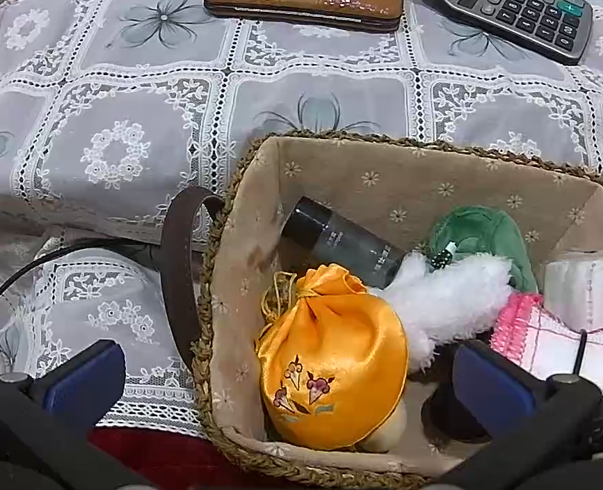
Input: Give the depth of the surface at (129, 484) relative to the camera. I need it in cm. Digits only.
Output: 6.2
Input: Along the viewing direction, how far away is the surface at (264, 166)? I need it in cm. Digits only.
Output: 27.8
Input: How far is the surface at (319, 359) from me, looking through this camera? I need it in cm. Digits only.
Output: 21.8
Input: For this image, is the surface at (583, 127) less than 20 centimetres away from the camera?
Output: No
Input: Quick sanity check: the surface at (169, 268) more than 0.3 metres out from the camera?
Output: No
